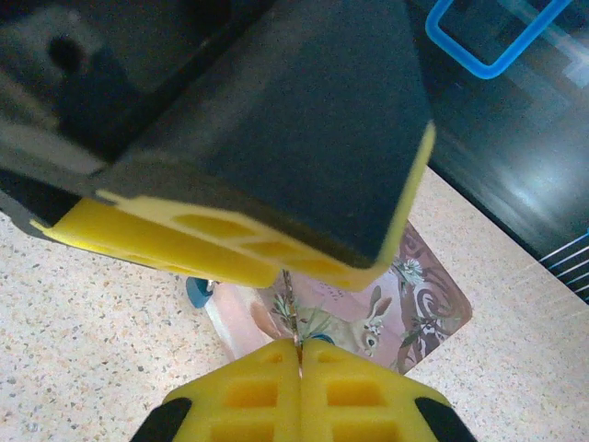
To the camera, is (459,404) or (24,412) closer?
(24,412)

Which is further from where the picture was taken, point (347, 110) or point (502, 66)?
point (502, 66)

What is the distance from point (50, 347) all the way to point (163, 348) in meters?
0.070

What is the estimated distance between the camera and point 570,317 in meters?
0.522

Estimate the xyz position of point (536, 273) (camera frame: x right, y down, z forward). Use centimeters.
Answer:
(37.1, 7.6, 55.1)

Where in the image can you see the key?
[289,299]

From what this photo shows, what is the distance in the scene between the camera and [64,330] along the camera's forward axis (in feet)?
0.780

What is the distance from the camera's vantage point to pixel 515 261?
0.544m

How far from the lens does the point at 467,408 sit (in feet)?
1.135

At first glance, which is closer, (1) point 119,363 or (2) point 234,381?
(2) point 234,381

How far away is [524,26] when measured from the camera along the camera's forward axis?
0.463 meters

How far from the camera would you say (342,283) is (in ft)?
0.226

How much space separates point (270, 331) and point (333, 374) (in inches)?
5.77

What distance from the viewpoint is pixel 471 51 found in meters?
0.506

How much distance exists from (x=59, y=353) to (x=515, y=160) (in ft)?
1.980

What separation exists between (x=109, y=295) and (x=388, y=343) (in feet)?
0.664

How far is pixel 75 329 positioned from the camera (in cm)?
24.1

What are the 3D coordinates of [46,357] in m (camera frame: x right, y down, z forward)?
(-0.157, 0.084, 0.225)
